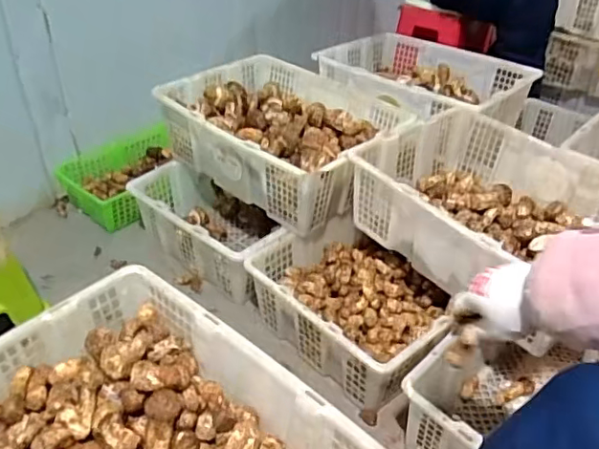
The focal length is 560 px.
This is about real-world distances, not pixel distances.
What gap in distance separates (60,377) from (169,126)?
0.742 meters

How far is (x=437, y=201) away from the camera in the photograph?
112.8 centimetres

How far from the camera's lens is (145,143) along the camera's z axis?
1570 millimetres

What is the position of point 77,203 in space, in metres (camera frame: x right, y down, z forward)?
(-0.557, -0.054, 1.420)

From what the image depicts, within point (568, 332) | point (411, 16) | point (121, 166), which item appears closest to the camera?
point (568, 332)

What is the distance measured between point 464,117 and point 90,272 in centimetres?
89.0

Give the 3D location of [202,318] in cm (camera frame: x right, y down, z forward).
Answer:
(-11.8, 11.4, 68.5)

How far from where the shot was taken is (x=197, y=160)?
4.092 feet

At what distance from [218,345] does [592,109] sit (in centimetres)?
150.9

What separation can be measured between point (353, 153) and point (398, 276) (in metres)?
0.263

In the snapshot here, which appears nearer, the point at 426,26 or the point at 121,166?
the point at 121,166

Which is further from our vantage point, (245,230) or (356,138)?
(245,230)

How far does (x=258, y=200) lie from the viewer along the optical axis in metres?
1.155

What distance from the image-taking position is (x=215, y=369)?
69.4 centimetres

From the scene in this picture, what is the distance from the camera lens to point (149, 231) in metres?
1.292

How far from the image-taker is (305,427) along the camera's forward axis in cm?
61.1

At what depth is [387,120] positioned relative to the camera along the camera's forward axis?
1252mm

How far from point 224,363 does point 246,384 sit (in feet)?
0.119

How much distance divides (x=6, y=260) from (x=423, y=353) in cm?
76.7

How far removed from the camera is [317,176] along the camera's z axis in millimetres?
1022

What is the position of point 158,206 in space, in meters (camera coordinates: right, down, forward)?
(-0.291, -0.036, 1.164)

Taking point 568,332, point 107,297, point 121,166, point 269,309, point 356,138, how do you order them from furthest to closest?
point 121,166 > point 356,138 > point 269,309 > point 107,297 > point 568,332
